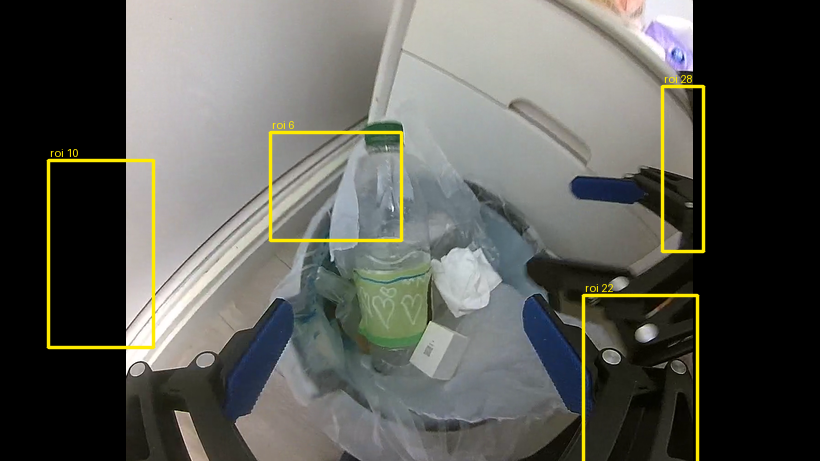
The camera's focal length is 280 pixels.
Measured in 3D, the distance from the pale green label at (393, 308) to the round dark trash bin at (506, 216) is fifteen centimetres.
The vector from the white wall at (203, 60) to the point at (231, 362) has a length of twenty-eight centimetres.
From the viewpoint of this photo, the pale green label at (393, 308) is twenty-one centimetres away.
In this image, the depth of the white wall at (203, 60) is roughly eighteen centimetres.
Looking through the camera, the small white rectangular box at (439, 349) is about twenty-one centimetres away.
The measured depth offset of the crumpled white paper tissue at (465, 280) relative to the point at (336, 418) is nine centimetres.
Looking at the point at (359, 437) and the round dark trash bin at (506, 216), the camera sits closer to the point at (359, 437).
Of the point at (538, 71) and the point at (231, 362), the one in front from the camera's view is the point at (231, 362).
